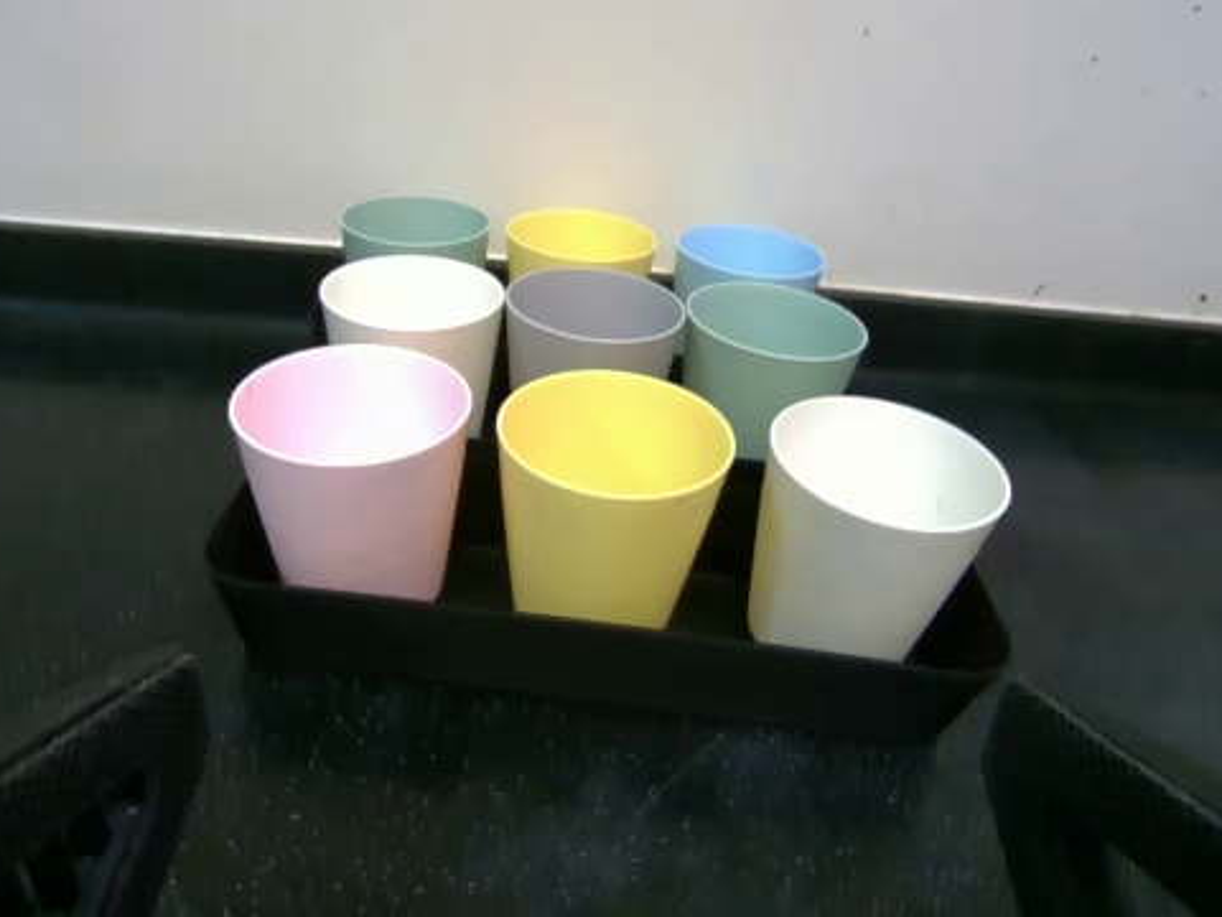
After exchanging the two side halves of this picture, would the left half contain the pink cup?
no
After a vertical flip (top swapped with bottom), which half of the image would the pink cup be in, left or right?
left
